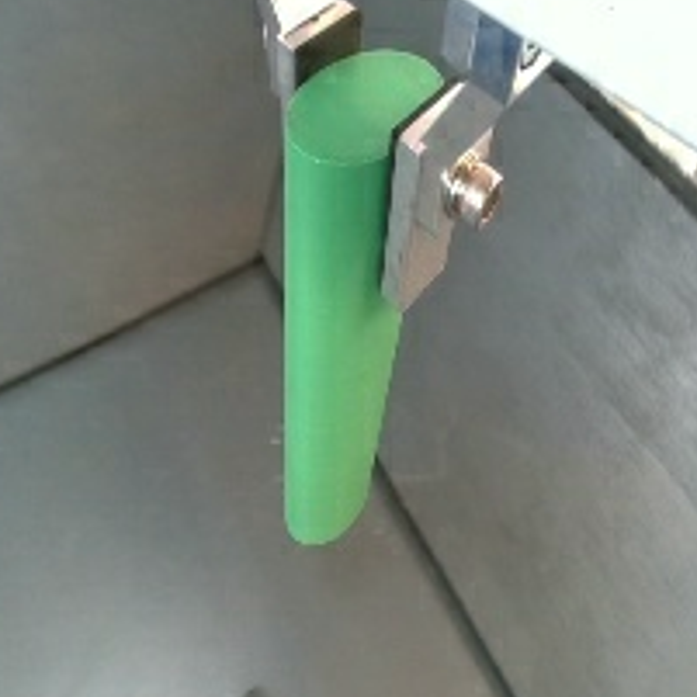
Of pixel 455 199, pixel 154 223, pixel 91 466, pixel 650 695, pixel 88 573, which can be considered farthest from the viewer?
pixel 154 223

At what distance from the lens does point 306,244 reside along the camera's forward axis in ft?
0.45

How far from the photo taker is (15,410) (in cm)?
33.4

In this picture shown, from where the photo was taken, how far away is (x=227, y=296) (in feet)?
1.32

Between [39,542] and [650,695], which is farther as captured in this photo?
[39,542]

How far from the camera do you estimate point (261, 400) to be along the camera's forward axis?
0.37 meters

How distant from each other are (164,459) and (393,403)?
147 millimetres

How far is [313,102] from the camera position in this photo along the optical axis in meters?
0.13

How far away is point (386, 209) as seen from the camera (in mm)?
131

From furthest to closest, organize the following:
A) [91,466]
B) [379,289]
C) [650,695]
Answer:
[91,466] > [650,695] > [379,289]

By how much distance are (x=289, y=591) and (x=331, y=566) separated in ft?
0.09

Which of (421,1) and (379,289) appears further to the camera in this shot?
(421,1)

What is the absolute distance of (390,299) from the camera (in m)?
0.14

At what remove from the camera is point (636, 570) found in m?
0.28

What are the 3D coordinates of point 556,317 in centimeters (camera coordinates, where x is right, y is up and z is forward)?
(11.7, 1.3, 30.9)

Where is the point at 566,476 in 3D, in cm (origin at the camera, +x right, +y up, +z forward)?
(11.8, -5.2, 29.8)

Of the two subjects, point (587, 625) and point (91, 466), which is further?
point (91, 466)

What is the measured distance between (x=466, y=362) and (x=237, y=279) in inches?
7.11

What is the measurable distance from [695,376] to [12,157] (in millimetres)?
395

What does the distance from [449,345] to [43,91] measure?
277 millimetres

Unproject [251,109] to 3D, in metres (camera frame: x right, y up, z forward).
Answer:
(-0.072, 0.132, 0.395)

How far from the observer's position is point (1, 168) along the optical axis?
1.045 feet

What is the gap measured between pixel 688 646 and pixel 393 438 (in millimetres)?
169
